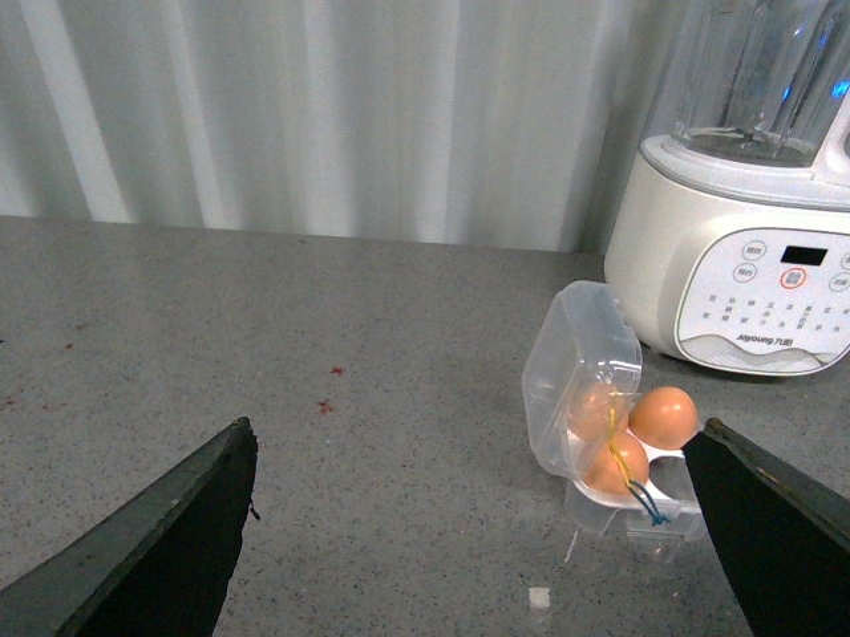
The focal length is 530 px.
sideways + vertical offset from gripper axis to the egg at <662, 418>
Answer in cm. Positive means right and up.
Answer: [+15.1, -16.1]
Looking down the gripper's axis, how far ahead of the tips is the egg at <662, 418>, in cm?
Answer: 19.8
